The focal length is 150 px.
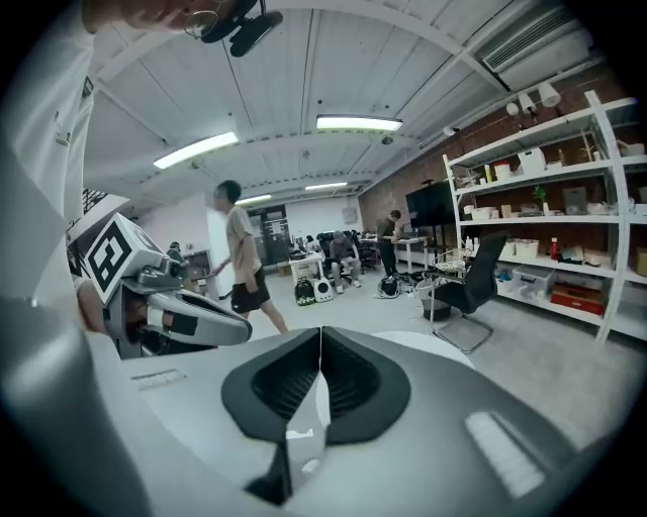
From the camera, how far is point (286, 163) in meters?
2.877

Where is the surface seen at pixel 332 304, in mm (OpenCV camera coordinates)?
(152, 785, 2271)

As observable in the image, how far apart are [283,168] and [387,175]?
8.542ft

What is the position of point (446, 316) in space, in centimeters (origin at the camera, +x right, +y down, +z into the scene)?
(132.6, 67.6, 129.6)

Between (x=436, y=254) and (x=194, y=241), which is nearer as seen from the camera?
(x=436, y=254)

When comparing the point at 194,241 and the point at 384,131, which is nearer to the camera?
the point at 384,131

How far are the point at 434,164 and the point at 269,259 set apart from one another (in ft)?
16.148

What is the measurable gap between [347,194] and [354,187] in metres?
0.369

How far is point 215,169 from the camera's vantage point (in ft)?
7.553

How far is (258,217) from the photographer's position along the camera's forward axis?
4.645m

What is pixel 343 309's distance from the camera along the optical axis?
2061 mm

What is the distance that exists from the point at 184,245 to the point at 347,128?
412.4 cm

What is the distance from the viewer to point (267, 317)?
212.8 cm

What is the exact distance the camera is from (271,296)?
3.004 m

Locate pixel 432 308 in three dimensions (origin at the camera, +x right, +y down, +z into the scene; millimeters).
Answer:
(1021, 512, 1193)

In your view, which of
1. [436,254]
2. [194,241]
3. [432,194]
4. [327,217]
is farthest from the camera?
[327,217]

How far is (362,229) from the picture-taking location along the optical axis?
505.8 centimetres

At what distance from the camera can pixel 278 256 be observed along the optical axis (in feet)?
15.750

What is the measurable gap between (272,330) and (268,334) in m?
0.092

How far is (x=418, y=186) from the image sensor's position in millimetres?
2754

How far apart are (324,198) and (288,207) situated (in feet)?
3.909

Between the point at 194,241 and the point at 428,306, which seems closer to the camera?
the point at 428,306

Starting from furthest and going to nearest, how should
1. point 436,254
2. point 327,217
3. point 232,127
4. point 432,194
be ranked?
1. point 327,217
2. point 436,254
3. point 432,194
4. point 232,127
